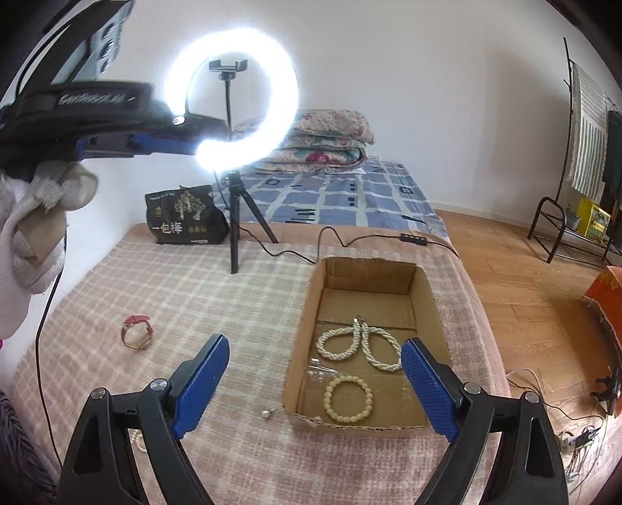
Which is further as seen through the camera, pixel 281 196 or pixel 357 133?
pixel 357 133

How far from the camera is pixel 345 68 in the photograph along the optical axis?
3.635 feet

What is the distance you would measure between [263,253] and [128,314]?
1.069 feet

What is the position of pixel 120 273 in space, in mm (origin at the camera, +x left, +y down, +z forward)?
(496, 10, 470)

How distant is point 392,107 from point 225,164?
1.358 metres

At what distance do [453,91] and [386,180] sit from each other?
3.047 ft

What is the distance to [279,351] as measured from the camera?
1.049 ft

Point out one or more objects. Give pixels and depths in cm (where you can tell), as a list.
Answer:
- open cardboard box (424, 279): 34.4 cm
- red watch (136, 332): 33.3 cm
- cream bead bracelet (349, 397)
- white pearl necklace (366, 335)
- small pearl earring (266, 413): 24.3 cm
- black printed bag (183, 217): 53.5 cm

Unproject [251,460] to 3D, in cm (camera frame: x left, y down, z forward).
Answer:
(6.8, 21.2, 19.6)

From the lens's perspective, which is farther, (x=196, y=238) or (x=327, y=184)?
(x=327, y=184)

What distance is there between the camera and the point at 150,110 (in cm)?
8.5

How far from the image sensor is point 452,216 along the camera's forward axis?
1.478 meters

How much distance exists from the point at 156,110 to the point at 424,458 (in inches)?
15.06

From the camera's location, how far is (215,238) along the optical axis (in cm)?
55.6

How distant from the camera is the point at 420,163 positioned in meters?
1.414

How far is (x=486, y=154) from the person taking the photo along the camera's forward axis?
1.220 metres

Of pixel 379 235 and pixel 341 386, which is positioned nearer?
pixel 341 386

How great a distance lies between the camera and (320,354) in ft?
1.010
